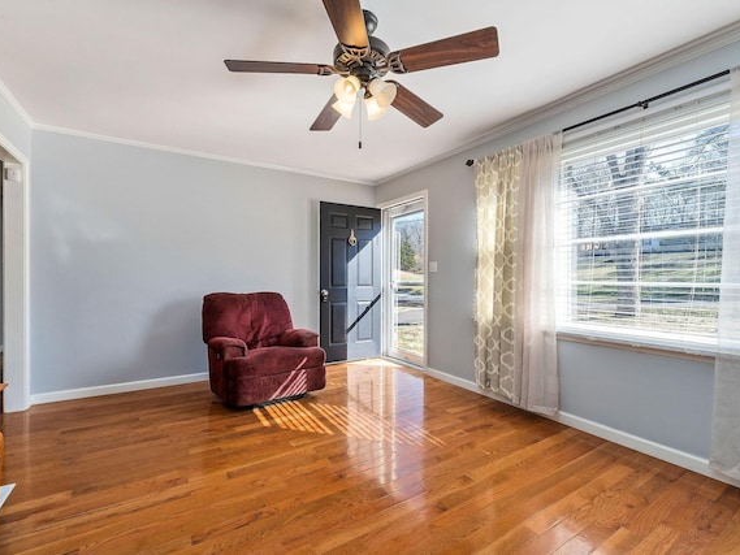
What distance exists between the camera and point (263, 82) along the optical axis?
2.41 m

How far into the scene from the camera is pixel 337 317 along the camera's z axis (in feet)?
15.1

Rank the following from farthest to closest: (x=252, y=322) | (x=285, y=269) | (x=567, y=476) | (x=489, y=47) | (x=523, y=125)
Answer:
(x=285, y=269) > (x=252, y=322) > (x=523, y=125) > (x=567, y=476) > (x=489, y=47)

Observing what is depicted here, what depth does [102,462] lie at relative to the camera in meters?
2.17

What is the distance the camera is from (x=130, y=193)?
11.5 ft

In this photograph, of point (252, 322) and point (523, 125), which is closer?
point (523, 125)

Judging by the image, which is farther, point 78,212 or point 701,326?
point 78,212

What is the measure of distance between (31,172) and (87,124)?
64 centimetres

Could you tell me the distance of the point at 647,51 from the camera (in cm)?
214

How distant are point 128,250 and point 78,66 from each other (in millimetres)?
1703

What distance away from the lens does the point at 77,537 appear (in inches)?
60.7

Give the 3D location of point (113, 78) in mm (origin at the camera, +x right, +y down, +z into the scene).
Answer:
(-1705, -1322, 2384)

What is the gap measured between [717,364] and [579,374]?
83 cm

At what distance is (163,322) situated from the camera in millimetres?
3651

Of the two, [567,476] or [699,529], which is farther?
[567,476]

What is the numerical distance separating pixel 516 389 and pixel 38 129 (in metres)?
4.69

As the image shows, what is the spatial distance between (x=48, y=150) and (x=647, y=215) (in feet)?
15.7

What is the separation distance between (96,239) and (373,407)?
2990 millimetres

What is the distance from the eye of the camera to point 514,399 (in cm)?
301

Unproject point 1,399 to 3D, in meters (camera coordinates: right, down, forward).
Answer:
(-3.08, 1.02, 2.99)

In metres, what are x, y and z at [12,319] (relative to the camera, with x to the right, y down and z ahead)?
(-2.92, 0.34, 2.92)

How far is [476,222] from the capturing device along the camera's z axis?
138 inches

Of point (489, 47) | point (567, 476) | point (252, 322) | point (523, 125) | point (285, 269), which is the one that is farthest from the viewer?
point (285, 269)
